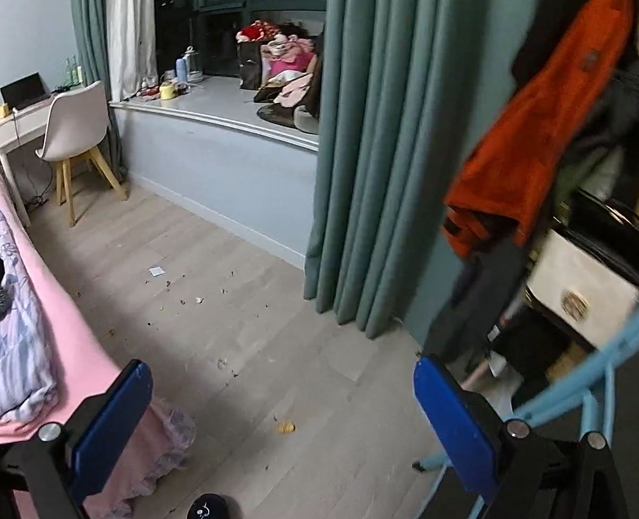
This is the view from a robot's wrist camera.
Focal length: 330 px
I need the depth offset of the small yellow scrap at (284,427) relative to pixel (418,101), please. Approximately 205 millimeters.
Estimate the distance that separates pixel (418,101) and pixel (92,213). It comes to 1860 millimeters.
Looking at this photo, what's the depth of pixel (92,213)? Approximately 1625 millimeters.
Compute the depth of pixel (273,422) in camera coordinates. Looks like 895 millimeters.
For this image, determine the depth of the white chair at (78,134). The camera is 1310 millimeters from the white chair at (78,134).
depth check: pixel (285,245) vs pixel (294,379), which is farther Looks like pixel (285,245).
the depth at pixel (108,63)? Depth: 1394 millimeters.
